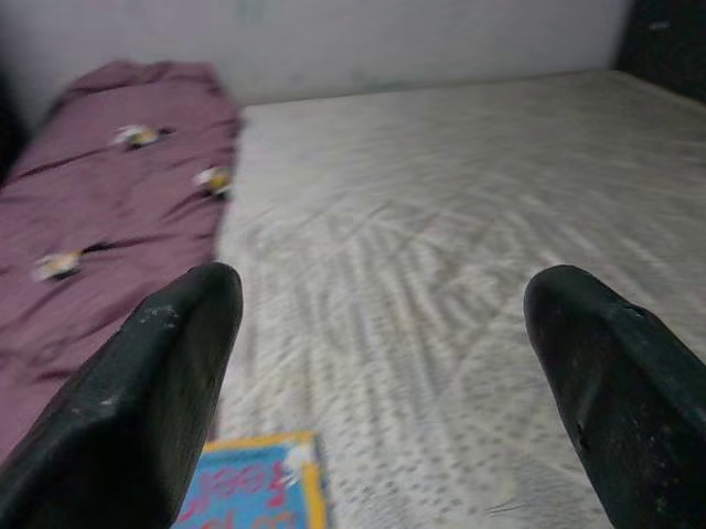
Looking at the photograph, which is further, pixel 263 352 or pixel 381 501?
pixel 263 352

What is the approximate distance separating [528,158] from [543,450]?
66.0cm

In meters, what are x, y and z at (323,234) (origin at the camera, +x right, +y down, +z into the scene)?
(-0.052, -0.049, 0.730)

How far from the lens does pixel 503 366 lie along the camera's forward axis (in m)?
0.510

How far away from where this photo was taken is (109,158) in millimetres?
901

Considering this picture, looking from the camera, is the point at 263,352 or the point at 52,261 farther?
the point at 52,261

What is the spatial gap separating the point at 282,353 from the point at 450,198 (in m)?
0.434

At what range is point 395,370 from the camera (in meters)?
0.510

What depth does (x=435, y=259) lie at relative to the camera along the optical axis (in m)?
0.668

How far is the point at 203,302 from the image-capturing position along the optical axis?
0.079m

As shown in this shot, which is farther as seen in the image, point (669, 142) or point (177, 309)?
point (669, 142)

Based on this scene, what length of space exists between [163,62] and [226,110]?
0.244 m

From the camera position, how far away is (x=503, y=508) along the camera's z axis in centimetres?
39.0

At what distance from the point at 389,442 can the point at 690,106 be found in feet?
3.932

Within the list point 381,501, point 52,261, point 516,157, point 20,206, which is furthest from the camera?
point 516,157

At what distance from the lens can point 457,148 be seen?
0.971m

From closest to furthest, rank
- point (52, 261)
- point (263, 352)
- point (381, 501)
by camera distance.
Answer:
point (381, 501), point (263, 352), point (52, 261)

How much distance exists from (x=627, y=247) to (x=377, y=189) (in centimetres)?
42.0

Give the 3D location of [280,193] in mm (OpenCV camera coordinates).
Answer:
(-140, -133, 839)

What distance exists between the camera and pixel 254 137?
1.043 metres

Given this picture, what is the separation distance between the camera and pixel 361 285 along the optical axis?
2.061 feet

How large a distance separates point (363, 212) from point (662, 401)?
0.727m

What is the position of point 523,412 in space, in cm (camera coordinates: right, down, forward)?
(17.2, 15.3, 46.2)
